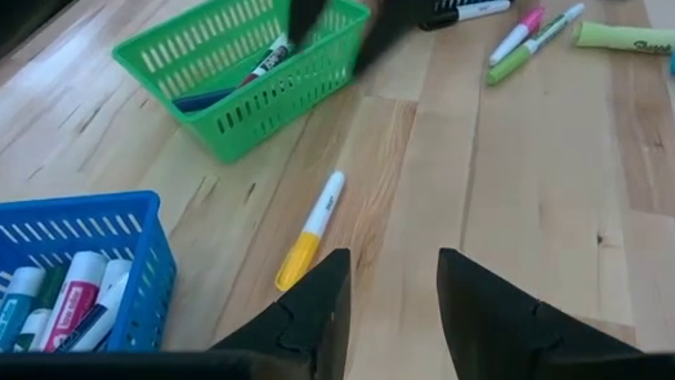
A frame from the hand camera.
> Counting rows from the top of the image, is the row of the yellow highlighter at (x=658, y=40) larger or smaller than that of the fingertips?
smaller
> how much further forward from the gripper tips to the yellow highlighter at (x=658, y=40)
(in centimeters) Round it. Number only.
24
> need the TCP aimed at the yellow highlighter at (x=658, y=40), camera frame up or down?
up
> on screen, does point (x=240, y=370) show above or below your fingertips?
below
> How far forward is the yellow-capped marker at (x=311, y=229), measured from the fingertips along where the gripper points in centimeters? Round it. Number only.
12
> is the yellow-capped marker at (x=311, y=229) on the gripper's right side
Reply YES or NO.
NO
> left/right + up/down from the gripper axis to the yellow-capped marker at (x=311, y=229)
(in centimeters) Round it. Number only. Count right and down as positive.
-4, +5
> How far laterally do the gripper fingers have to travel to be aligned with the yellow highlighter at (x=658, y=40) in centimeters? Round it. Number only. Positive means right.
+22
